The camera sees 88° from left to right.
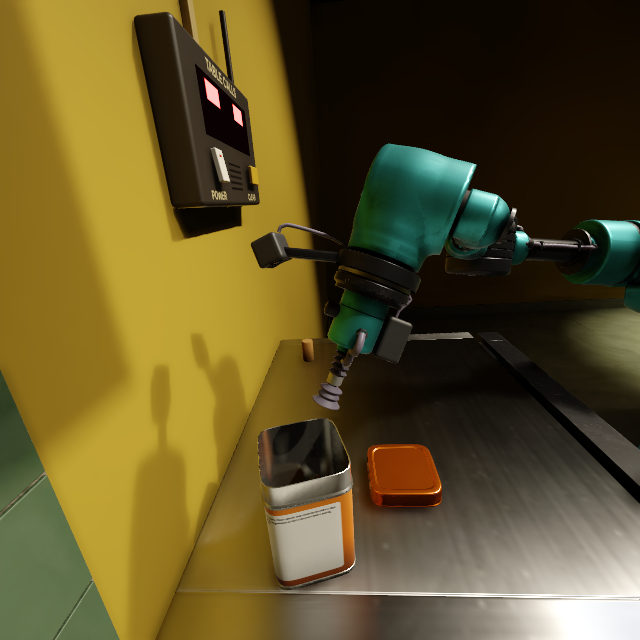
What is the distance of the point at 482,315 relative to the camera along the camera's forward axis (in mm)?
3354

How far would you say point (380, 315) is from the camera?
0.259 meters

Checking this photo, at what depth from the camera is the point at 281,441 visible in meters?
0.318

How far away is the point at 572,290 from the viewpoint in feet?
10.777

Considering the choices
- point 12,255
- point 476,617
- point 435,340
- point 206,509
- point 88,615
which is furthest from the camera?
point 435,340

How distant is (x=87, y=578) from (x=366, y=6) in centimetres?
363.1

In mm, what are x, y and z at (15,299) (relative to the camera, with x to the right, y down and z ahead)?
(-151, -10, 162)

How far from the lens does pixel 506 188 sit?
3.004m

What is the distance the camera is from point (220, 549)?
0.319m

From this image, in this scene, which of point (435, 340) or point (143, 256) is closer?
point (143, 256)

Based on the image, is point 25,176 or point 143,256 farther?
point 143,256

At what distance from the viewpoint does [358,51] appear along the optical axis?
2.716m

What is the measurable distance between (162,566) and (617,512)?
0.434 meters

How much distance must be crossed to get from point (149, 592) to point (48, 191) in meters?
0.296

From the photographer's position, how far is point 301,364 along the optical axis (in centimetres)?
67.6

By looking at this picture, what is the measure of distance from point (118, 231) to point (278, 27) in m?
1.137

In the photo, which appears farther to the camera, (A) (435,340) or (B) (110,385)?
(A) (435,340)

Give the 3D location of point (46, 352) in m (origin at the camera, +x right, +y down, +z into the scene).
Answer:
(-0.148, 0.018, 0.178)

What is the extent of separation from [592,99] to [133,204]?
3.893 meters

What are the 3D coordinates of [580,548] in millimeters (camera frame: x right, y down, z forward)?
(237, 208, 297)

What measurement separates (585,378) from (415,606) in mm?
2507

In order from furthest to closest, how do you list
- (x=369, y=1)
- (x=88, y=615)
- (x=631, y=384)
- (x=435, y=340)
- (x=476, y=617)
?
1. (x=369, y=1)
2. (x=631, y=384)
3. (x=435, y=340)
4. (x=476, y=617)
5. (x=88, y=615)

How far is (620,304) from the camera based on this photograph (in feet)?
10.801
